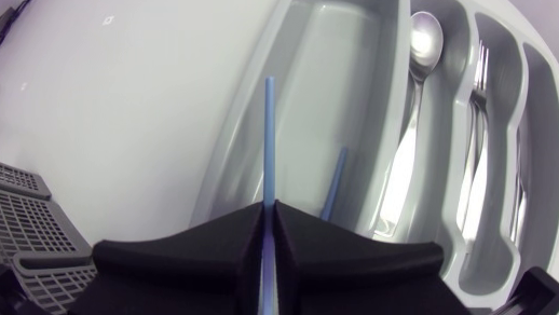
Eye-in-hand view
Query: Can you tell how far the spot at pixel [453, 182] is from the camera? No need to be exact. Tell me briefly.
Result: Roughly 0.14 metres.
Query: how far is it the spot at pixel [333, 37] to the spot at pixel [365, 5]
No need to be exact. Tell me briefly.
Result: Straight line: 0.05 metres.
Query: distance camera the spot at pixel [333, 37]
No need to be exact. Tell me briefly.
Result: Looks like 0.20 metres.
Query: Let me know whether the spot at pixel [436, 60] is farther from the camera than 0.08 metres.
Result: yes
Query: Tell me the distance from the camera to the spot at pixel [365, 5]. No need to be exact. Answer in a sentence.
Result: The spot at pixel [365, 5] sits about 0.19 metres away.
